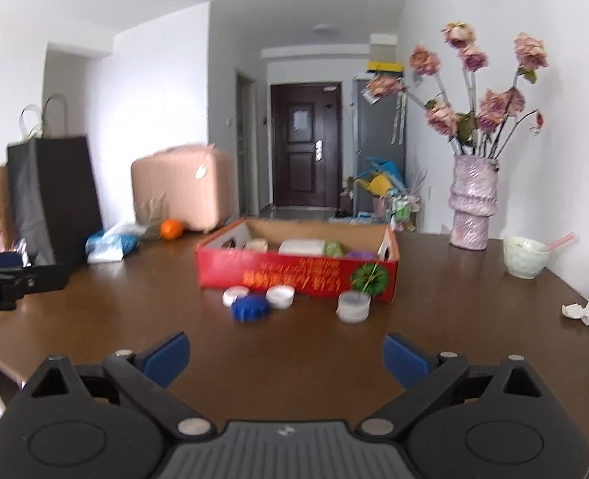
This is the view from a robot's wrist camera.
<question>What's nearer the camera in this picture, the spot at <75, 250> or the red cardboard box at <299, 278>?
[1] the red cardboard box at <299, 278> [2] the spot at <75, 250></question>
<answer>[1]</answer>
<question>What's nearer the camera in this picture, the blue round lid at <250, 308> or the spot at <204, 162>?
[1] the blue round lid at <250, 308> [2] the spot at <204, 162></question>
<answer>[1]</answer>
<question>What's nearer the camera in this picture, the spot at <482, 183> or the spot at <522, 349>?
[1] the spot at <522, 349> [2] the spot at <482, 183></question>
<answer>[1]</answer>
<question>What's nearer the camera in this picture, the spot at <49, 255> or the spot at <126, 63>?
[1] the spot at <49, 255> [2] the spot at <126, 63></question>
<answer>[1]</answer>
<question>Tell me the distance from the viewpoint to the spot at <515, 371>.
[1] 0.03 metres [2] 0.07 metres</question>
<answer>[2]</answer>
